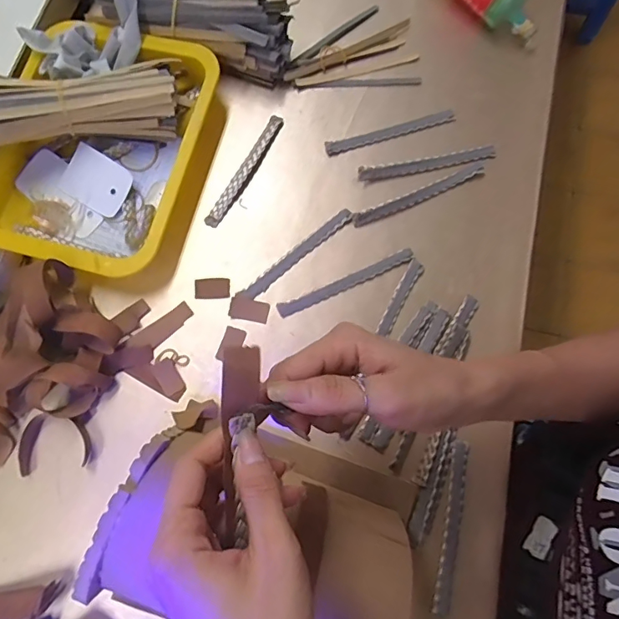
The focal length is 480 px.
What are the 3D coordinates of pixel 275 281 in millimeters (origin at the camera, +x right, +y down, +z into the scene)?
(-34, -27, 461)

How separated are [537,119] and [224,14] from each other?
0.341 metres

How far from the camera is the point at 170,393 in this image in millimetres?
434

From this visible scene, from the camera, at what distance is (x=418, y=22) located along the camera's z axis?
544mm

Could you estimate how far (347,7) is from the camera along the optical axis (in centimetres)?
56.4

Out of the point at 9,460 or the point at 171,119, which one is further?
the point at 171,119

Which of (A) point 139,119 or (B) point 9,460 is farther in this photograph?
(A) point 139,119

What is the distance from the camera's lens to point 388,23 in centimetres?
55.6

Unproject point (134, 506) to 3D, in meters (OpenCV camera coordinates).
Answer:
(-0.114, 0.128, 0.308)

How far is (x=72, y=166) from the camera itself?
477 mm

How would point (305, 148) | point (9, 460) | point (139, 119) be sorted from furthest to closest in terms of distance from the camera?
point (305, 148), point (139, 119), point (9, 460)

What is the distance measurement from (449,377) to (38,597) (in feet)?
1.149

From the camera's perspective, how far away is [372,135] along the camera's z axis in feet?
1.634

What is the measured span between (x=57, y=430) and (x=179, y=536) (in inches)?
10.66

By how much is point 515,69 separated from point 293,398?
474 millimetres

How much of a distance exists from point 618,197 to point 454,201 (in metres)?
1.095

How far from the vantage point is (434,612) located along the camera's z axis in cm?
39.1

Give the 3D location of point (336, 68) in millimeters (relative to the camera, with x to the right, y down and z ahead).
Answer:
(29, -263, 521)

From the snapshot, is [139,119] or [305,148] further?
[305,148]

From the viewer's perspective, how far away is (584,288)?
49.04 inches

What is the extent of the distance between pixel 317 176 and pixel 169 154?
15.7 cm

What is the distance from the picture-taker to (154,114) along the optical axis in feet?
1.490

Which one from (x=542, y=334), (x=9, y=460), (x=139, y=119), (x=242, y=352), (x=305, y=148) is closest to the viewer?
(x=242, y=352)
